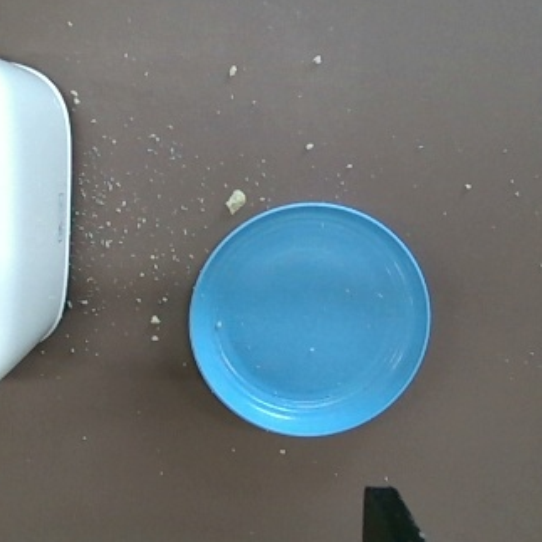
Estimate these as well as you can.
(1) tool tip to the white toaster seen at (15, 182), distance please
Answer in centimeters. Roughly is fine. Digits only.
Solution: 28
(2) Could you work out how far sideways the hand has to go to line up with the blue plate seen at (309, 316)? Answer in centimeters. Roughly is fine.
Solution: right: 9
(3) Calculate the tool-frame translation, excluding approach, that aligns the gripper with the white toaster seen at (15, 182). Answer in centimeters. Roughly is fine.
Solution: left: 11 / up: 9
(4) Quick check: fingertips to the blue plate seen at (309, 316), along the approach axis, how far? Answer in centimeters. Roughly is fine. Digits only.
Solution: 39
